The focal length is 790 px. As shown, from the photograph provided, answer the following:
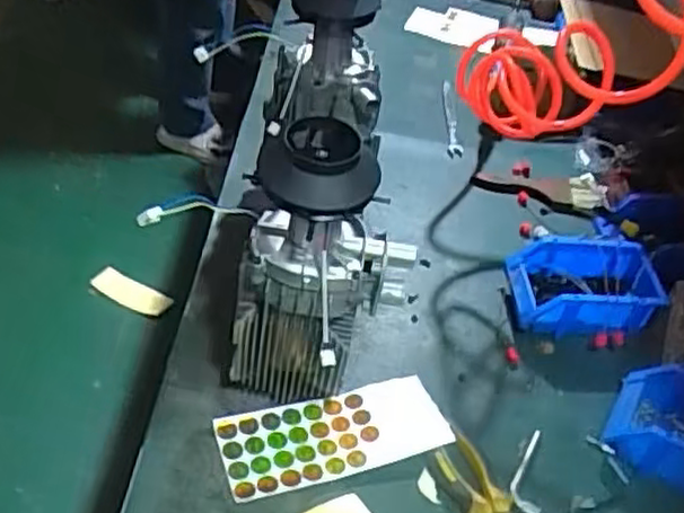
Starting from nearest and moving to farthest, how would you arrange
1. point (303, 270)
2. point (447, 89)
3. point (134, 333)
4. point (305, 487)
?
point (303, 270), point (305, 487), point (447, 89), point (134, 333)

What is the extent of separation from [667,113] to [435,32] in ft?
1.74

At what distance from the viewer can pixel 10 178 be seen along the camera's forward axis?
191.2 cm

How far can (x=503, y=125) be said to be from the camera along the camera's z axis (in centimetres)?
106.4

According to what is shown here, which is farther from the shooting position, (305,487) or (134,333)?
(134,333)

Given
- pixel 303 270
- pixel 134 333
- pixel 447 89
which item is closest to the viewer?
pixel 303 270

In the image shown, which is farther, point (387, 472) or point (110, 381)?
point (110, 381)

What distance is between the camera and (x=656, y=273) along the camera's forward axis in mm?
1093

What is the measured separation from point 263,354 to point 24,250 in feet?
3.82

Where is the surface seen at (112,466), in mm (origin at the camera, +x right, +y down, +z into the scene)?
(-454, 415, 1566)

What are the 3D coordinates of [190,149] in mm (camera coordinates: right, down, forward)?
(-416, -294, 2198)

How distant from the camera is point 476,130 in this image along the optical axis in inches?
52.11

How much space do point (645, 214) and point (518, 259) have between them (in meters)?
0.23

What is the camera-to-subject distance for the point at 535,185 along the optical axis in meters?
1.23

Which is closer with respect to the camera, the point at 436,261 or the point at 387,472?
the point at 387,472

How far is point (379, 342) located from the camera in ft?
3.24

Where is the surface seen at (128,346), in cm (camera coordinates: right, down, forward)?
(-48.2, 20.4, 179.2)

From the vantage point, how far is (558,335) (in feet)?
3.35

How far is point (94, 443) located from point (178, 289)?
1.316 feet

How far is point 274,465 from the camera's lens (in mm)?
828

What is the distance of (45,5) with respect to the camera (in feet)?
7.88

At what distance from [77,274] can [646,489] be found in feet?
4.53

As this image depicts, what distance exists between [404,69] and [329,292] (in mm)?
844
